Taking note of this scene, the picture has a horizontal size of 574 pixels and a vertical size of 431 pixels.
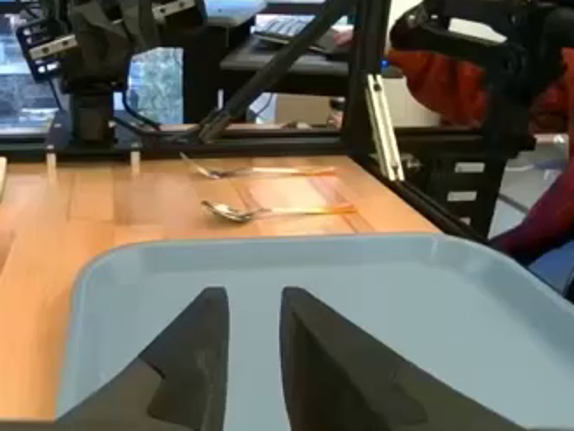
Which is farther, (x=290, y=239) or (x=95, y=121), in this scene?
(x=95, y=121)

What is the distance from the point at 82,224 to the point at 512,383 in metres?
0.400

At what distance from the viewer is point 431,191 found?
2.957 feet

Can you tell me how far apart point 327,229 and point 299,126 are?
33.6cm

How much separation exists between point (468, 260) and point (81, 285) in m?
0.330

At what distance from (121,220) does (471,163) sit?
0.576 metres

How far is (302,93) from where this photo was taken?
1.246 m

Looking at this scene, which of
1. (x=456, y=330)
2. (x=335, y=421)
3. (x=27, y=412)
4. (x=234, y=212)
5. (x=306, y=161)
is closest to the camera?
(x=335, y=421)

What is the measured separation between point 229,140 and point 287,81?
46.6cm

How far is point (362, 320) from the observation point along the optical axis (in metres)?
0.444

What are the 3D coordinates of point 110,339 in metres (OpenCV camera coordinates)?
(-0.122, 0.086, 0.377)

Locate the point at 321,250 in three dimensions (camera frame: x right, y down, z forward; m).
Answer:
(0.028, 0.031, 0.507)

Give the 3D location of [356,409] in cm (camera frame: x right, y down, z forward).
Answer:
(0.8, 2.2, 6.8)

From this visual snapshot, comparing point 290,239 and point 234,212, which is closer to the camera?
point 290,239

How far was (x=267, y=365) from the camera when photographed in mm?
378

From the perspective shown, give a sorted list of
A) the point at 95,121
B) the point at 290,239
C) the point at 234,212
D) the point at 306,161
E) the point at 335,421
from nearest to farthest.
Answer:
the point at 335,421, the point at 290,239, the point at 234,212, the point at 95,121, the point at 306,161

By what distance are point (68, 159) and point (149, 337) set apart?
418 mm

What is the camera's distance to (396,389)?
0.069 meters

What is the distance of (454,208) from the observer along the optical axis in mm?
927

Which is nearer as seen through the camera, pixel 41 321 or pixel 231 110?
pixel 41 321

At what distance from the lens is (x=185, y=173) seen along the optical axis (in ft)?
2.373

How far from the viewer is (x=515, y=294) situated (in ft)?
1.569

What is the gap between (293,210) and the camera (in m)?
0.641
